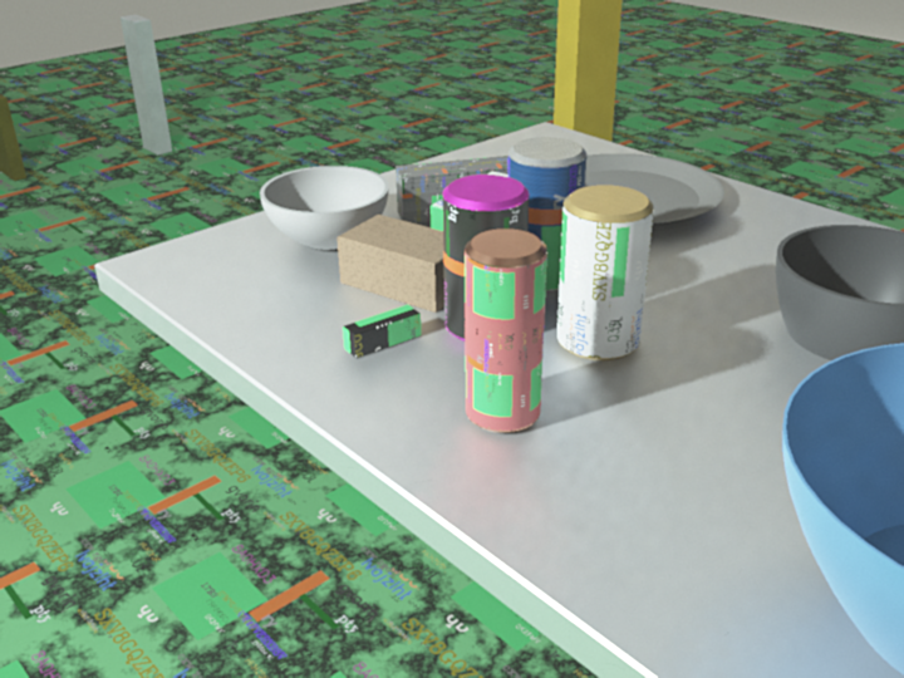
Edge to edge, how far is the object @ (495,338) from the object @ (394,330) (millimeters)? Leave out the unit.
101
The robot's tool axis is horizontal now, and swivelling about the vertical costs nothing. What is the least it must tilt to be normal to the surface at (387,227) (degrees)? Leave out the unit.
90
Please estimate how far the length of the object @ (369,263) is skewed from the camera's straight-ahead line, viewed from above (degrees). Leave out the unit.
56
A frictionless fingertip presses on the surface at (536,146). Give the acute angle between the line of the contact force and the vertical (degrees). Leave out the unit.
0
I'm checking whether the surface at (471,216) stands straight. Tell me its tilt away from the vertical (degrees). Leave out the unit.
0
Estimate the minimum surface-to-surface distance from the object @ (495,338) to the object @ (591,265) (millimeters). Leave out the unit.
70
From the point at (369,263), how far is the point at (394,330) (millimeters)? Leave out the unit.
96
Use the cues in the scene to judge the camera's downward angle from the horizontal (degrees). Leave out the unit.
30
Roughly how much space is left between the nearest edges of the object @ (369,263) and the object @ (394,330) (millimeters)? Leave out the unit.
31
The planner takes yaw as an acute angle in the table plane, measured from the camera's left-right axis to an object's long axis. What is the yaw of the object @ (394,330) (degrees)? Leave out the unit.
35
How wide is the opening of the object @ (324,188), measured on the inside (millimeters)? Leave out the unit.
115
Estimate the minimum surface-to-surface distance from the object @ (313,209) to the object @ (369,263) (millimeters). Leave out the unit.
10
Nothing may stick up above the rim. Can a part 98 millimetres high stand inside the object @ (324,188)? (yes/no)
no
